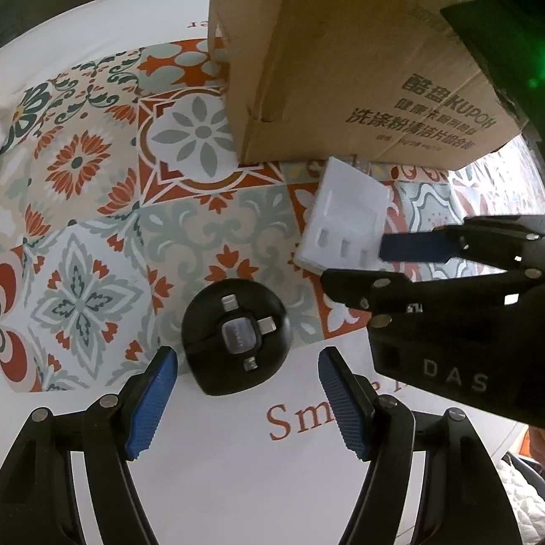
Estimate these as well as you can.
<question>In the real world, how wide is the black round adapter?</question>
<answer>2.0 inches</answer>
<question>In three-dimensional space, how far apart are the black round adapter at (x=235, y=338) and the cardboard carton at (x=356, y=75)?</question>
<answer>5.1 inches</answer>
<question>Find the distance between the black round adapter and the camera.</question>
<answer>4.5 inches</answer>
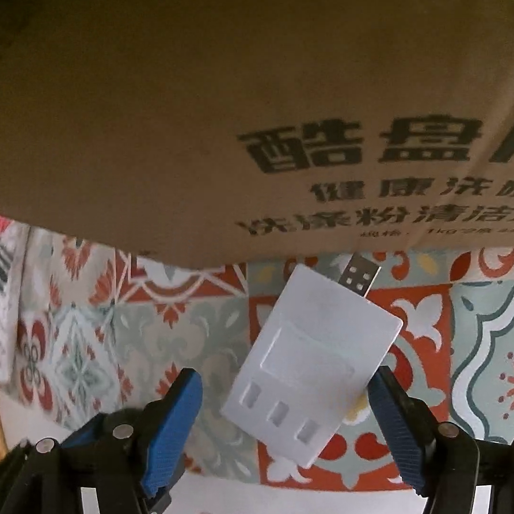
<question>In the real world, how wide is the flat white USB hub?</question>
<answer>1.8 inches</answer>
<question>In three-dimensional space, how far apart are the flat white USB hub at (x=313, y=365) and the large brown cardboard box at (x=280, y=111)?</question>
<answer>3.8 inches</answer>
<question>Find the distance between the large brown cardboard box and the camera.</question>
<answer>1.2 inches</answer>
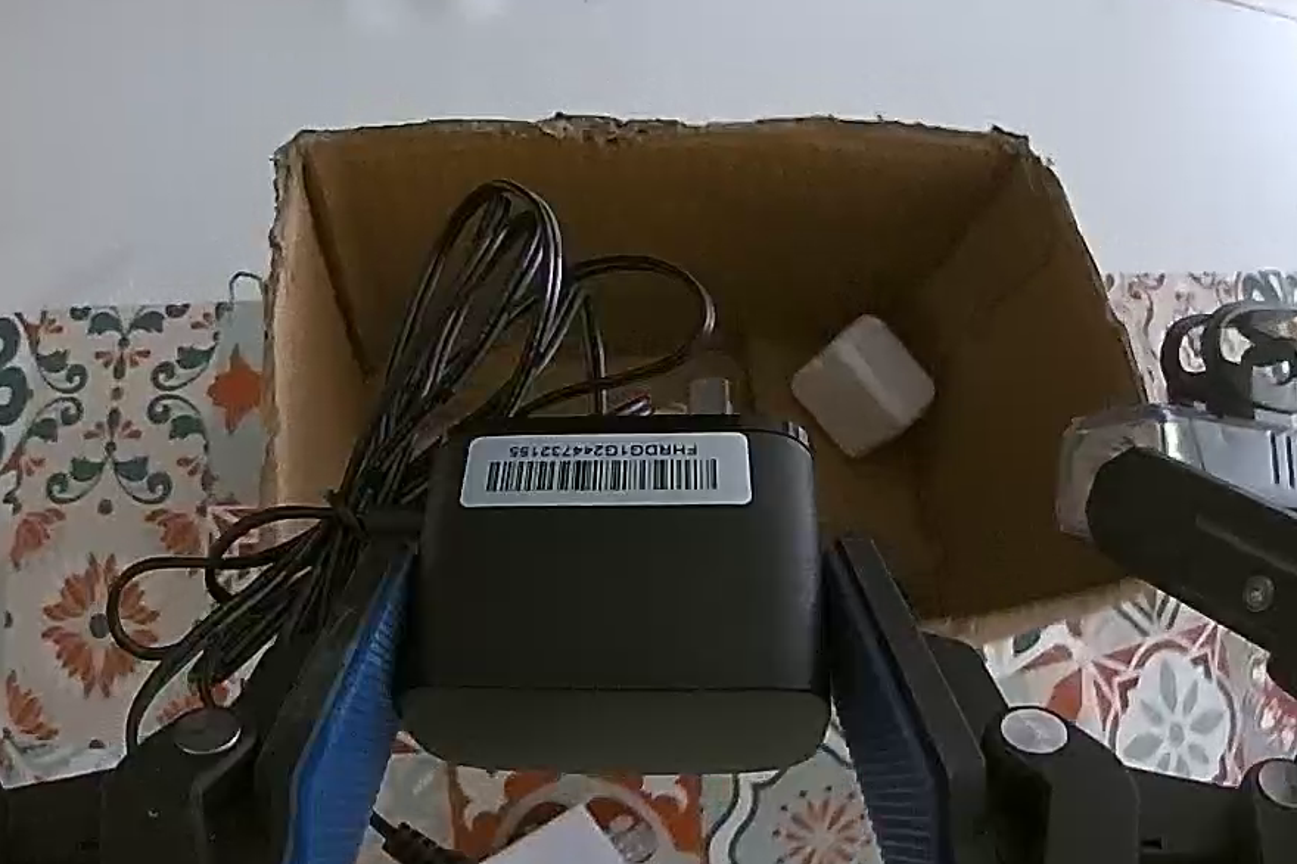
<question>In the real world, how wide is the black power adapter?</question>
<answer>1.9 inches</answer>
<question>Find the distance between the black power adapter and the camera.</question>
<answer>4.1 inches</answer>
